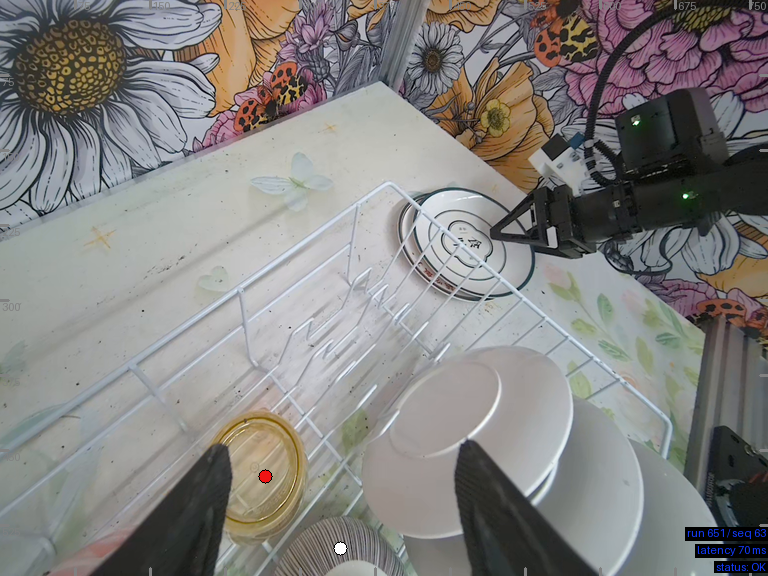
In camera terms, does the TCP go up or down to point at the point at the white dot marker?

down

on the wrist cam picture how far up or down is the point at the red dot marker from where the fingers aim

down 19.3 centimeters

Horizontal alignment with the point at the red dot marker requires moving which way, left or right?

left

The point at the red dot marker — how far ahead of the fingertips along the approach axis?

12.7 centimeters

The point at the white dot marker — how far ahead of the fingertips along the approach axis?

6.4 centimeters

